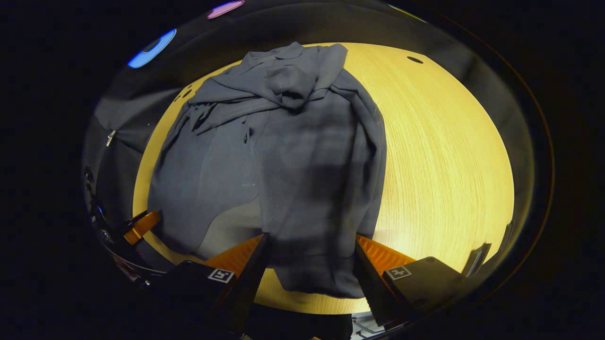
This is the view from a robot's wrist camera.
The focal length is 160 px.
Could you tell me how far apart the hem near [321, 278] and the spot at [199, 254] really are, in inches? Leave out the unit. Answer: 6.8
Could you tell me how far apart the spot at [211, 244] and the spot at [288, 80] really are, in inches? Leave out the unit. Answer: 9.8
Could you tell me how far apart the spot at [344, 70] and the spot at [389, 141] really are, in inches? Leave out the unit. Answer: 7.4
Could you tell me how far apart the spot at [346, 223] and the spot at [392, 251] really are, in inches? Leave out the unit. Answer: 2.1
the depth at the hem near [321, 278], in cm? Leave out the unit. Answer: 11.7
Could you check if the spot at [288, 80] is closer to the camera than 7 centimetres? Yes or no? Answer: No.
